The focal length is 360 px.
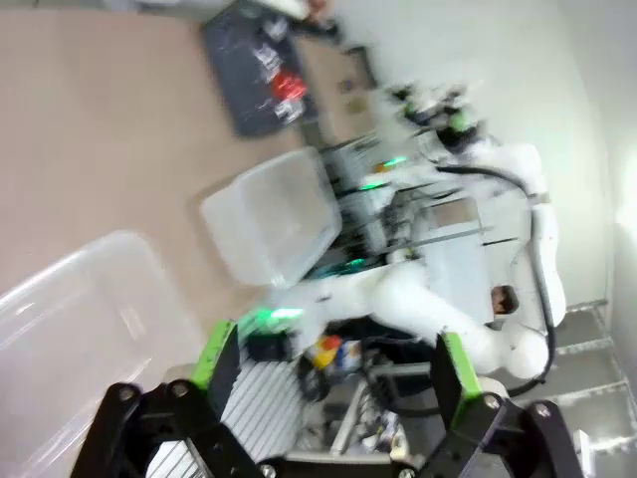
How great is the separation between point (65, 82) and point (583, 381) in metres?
3.535

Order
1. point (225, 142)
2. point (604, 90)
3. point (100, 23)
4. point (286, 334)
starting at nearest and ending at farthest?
1. point (100, 23)
2. point (225, 142)
3. point (286, 334)
4. point (604, 90)

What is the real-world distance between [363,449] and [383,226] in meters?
1.297

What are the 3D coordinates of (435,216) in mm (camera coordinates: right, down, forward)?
(798, -189, 2384)

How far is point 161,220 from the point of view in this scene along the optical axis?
519 millimetres

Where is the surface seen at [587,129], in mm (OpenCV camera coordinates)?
(2314, -983, 2380)

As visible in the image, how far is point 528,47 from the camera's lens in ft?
7.660

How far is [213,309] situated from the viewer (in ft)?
1.902

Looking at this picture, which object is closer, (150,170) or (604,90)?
(150,170)

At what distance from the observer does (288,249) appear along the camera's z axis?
0.823 metres

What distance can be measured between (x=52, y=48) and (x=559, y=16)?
3428mm

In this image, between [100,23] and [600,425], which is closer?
[100,23]

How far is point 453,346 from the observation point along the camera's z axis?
0.128m

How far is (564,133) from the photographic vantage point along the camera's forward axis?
248.1cm

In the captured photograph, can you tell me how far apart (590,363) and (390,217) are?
2358 millimetres

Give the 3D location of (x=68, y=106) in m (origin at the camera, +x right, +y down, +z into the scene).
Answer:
(-0.347, -0.191, 0.387)

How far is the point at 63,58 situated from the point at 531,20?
3.267 meters

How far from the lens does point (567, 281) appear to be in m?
2.899

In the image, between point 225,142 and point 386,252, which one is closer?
point 225,142

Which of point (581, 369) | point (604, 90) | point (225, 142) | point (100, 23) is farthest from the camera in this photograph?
point (581, 369)

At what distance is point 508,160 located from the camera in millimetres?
621

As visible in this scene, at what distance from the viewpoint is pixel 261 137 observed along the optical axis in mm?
822

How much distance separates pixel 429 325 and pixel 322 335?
358 mm
